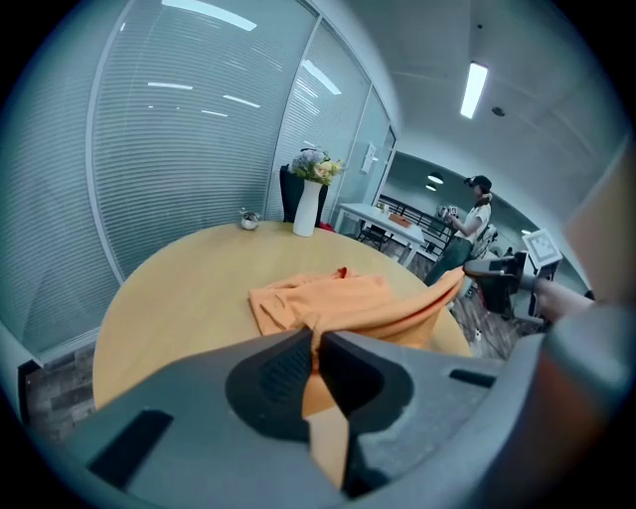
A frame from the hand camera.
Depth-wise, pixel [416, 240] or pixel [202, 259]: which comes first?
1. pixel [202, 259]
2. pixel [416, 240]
1. pixel [202, 259]
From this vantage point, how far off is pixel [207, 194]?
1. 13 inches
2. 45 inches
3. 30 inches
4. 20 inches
3. 30 inches
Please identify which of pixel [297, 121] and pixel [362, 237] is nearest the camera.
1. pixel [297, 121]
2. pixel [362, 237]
1. pixel [297, 121]
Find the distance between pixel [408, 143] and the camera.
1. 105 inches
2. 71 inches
1. 105 inches
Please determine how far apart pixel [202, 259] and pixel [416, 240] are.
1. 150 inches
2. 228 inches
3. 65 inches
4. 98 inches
3. 65 inches
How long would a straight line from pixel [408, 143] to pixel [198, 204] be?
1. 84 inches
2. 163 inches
2. 163 inches
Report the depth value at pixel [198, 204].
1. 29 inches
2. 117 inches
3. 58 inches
1. 29 inches
